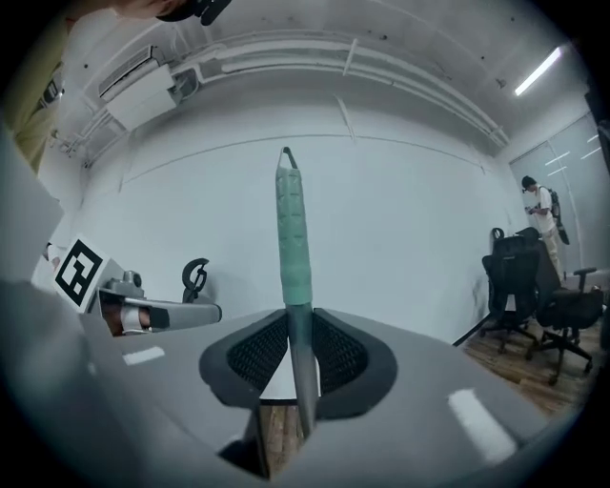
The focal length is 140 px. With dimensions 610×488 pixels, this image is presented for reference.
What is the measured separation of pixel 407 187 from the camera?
1036mm

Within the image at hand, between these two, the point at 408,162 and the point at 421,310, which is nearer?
the point at 421,310

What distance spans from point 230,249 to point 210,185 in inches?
21.27

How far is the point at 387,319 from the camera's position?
86.4 cm

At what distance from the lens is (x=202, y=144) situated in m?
1.026

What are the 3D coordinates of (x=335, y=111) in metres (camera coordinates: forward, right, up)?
(1.142, 0.330, 1.274)

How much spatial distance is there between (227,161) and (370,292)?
1454 millimetres

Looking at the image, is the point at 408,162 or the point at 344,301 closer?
the point at 344,301

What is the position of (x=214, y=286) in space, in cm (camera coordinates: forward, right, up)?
(87.7, -60.0, -31.7)

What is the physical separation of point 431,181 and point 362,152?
2.453 feet

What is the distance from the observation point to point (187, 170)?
0.982 m

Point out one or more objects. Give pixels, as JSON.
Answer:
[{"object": "broom", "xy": [293, 230]}]

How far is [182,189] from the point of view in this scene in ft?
3.131

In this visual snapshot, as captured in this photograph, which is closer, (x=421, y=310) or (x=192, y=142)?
(x=421, y=310)

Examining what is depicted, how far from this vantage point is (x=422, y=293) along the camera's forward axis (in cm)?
89.8

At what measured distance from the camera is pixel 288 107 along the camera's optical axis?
1125 millimetres

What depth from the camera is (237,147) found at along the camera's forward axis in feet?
3.380

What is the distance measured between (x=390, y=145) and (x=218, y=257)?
5.717ft
